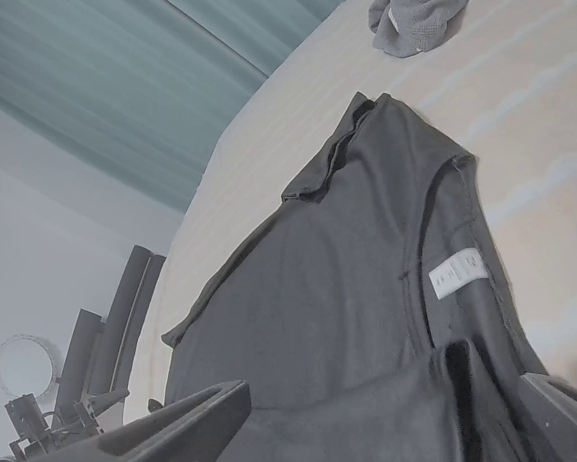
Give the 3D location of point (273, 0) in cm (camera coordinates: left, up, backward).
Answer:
(13.5, 110.3, -125.3)

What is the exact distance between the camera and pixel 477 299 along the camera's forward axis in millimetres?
125

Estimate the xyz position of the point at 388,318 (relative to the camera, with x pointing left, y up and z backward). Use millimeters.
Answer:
(-62, -57, -178)

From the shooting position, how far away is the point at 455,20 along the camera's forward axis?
0.28 meters

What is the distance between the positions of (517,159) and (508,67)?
0.338 ft

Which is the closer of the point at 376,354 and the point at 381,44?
the point at 376,354

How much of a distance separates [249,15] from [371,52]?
125.1 cm

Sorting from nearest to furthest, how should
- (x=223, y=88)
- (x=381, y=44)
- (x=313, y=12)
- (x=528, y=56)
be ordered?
(x=528, y=56) < (x=381, y=44) < (x=313, y=12) < (x=223, y=88)

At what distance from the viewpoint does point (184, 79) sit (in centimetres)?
169.7

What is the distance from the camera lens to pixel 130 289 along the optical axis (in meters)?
2.26

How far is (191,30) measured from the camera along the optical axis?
1.45 m

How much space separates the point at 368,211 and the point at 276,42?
5.002 feet

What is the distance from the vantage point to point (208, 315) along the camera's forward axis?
473mm

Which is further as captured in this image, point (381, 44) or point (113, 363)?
point (113, 363)

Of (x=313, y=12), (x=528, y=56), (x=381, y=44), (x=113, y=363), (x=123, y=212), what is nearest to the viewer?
(x=528, y=56)

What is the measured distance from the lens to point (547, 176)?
0.12 m

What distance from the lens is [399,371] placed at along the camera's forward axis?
0.15 metres

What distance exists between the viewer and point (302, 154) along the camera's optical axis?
0.45 meters

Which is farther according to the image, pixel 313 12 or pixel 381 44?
pixel 313 12

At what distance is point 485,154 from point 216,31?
1698 millimetres

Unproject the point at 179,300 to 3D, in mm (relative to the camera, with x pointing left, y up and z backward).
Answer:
(262, -159, -698)

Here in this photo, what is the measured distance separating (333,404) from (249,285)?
0.23 m

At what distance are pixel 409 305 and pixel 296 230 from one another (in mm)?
192
